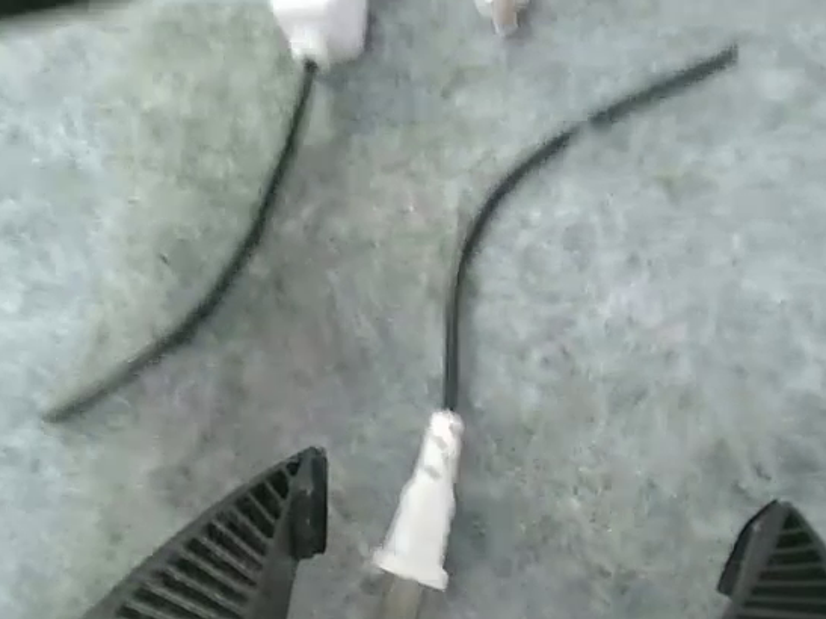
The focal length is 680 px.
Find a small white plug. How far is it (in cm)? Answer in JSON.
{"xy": [411, 551], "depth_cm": 14.7}
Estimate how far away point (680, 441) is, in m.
0.15
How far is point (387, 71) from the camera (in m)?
0.20
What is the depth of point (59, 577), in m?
0.18
